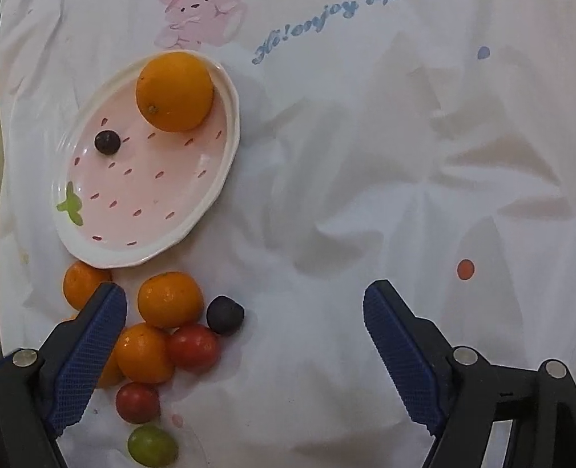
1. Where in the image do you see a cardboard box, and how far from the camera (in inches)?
Can't see any cardboard box
2. Please tell me the depth of the point at column 417, row 278 as seen from the camera. Measure in inches.
About 6.9 in
3. Locate the white cloth and estimate the distance from the camera (inches).
column 430, row 155, 7.7 in
4. How far off is the point at column 174, row 31 from whoever took this picture, in inches?
About 11.8 in
5. Tell me how far into the scene the dark grape seen at column 107, row 142 sits, measured from the camera. Measure in inches.
About 11.3 in
